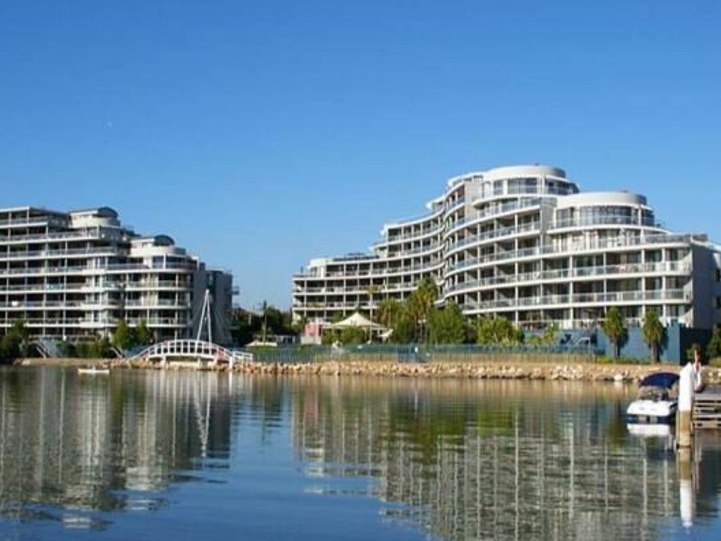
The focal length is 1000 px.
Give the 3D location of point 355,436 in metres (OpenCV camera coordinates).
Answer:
(-0.17, 5.94, 35.92)

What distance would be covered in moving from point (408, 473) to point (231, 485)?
190 inches

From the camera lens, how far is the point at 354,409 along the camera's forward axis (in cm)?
4996

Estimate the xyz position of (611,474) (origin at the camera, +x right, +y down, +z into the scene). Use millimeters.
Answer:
(6592, 5373, 26228)

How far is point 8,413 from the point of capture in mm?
45171

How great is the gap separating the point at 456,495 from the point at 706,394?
20084mm

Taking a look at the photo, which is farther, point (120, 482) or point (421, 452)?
point (421, 452)

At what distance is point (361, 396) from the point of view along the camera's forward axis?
6189cm

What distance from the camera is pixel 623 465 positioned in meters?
28.1

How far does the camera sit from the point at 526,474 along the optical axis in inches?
1032

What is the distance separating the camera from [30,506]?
21.1m

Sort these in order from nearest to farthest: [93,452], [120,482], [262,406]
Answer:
[120,482]
[93,452]
[262,406]

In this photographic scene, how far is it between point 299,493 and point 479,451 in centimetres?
933

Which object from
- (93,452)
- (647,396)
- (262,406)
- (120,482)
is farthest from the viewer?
(262,406)

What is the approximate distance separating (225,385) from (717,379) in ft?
120

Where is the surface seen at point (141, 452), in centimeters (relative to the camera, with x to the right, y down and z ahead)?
(-662, 551, 3051)

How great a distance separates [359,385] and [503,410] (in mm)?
30018

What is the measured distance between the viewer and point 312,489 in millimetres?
23944

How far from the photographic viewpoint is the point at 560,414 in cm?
4674

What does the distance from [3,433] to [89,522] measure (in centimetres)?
1753

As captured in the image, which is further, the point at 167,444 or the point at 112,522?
the point at 167,444

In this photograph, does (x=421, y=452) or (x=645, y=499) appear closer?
(x=645, y=499)

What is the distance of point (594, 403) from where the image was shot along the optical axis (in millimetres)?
55307
